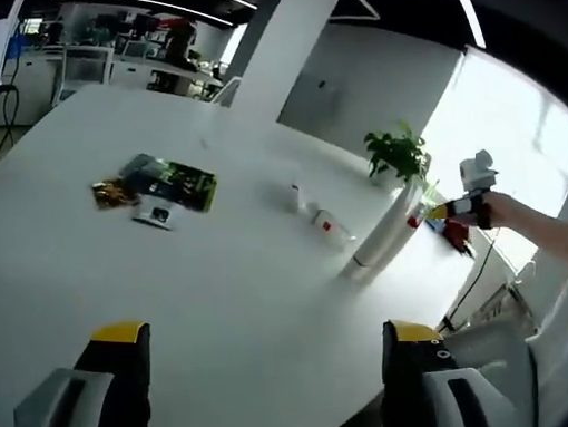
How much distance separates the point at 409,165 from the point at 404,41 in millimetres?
2642

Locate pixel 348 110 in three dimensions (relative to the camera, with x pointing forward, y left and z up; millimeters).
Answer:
(2958, -900, 1407)

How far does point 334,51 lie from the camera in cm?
306.4

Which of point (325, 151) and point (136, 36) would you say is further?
point (136, 36)

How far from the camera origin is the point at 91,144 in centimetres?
32.5

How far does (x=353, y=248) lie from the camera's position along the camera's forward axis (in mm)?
452

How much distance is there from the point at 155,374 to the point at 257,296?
14.3 centimetres

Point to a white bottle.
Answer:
(383, 234)

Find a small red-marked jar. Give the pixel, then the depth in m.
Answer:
[329,225], 0.442 m

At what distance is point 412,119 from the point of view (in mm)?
2307

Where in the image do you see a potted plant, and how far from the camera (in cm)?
(398, 156), 98.9 cm

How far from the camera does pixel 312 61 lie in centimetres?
339.2

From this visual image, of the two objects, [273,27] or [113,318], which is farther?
[273,27]

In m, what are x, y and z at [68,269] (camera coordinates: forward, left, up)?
(0.152, 0.208, -0.054)

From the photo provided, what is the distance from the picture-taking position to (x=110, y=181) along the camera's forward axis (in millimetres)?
277

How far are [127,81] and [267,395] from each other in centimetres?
245.7

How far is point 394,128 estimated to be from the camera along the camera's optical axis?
8.153ft

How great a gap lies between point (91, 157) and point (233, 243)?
29.4 centimetres

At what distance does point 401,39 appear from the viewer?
224.4 cm

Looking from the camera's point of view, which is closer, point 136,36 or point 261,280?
point 261,280

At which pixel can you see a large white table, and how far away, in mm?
(238, 275), 265 mm
